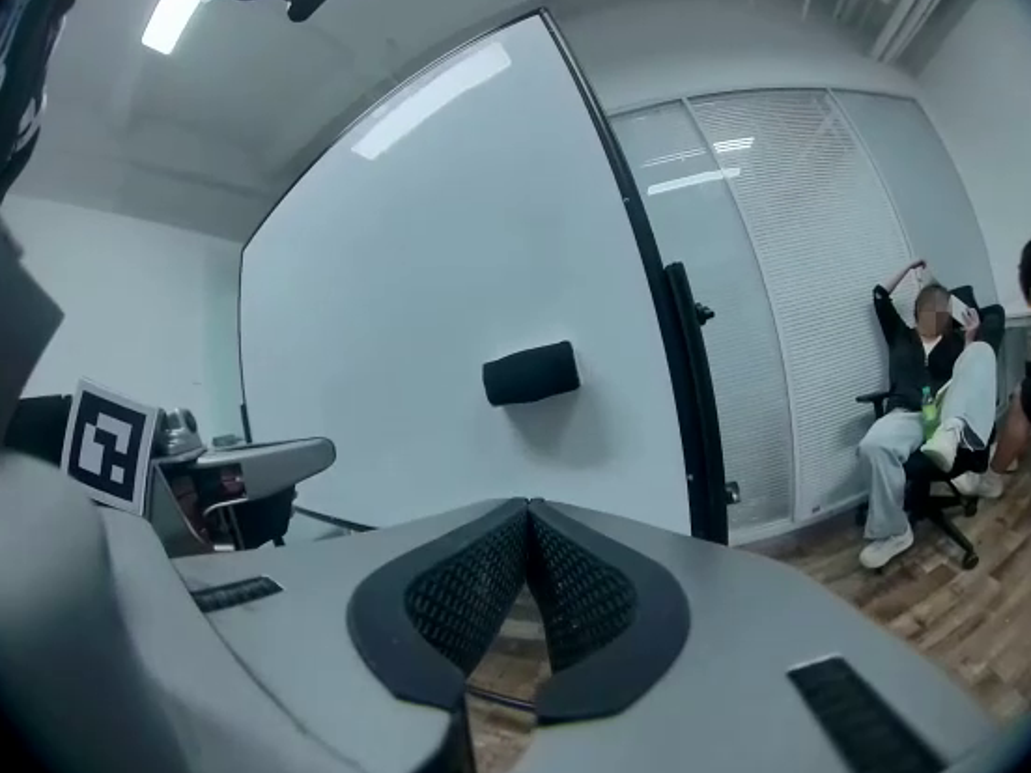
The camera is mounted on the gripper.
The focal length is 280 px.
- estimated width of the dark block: 55 millimetres.
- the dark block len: 104 millimetres.
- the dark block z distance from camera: 290 millimetres.
